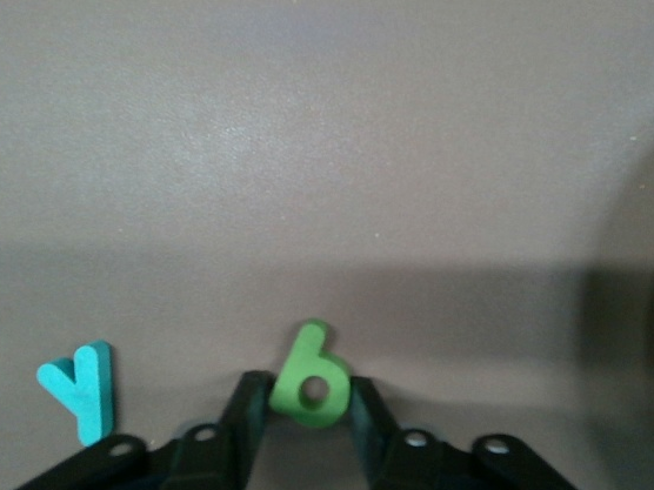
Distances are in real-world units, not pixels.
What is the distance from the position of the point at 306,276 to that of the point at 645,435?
0.121 m

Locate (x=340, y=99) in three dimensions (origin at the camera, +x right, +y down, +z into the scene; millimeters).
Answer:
(5, -48, 150)

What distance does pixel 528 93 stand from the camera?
0.143m

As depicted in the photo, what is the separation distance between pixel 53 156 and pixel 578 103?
7.02 inches

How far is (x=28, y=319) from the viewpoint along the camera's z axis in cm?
16.6

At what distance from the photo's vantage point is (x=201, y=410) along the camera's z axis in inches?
6.31

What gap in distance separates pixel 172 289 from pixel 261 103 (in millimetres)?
71

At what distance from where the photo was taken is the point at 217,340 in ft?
0.520

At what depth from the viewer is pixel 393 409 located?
153 mm

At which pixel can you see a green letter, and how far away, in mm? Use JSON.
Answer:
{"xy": [311, 390], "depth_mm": 154}

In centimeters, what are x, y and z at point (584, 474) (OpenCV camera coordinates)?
(8.4, 7.5, 14.6)

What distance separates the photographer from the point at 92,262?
16.2 cm

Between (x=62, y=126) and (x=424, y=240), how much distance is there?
13.1 cm

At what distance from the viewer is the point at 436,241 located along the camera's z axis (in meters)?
0.148

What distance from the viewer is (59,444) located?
0.167 metres
